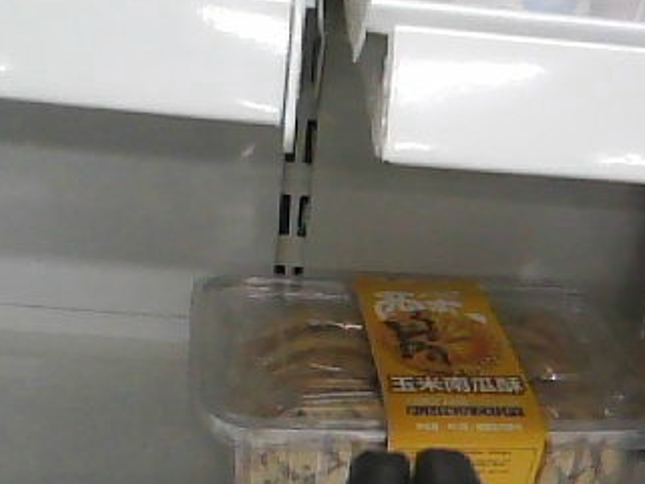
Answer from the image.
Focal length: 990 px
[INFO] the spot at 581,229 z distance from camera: 627 millimetres.
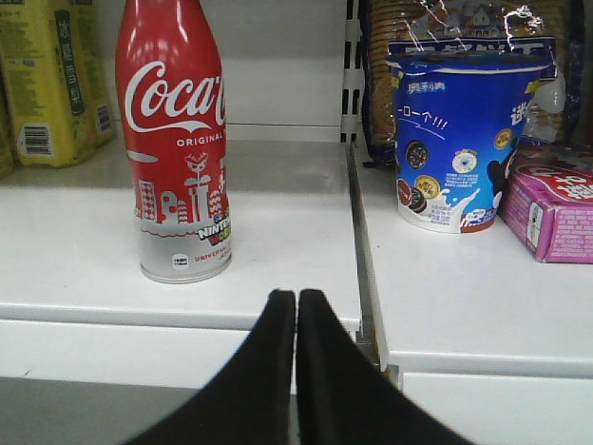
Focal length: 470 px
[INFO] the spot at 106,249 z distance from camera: 295 millimetres.
